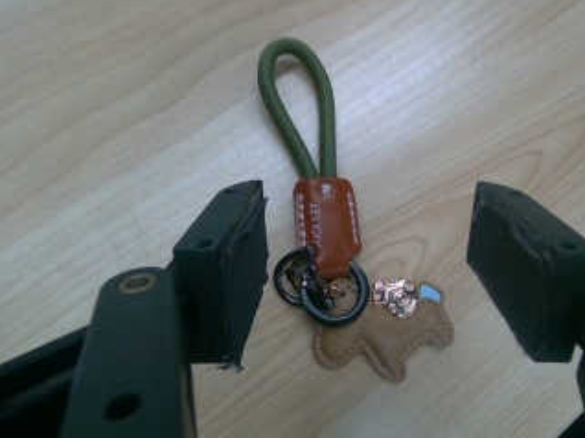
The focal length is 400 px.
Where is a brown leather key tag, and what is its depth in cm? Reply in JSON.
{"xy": [326, 208], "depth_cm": 16.1}
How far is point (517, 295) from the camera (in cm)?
8.9
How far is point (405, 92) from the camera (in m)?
0.190
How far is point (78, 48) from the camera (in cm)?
17.1
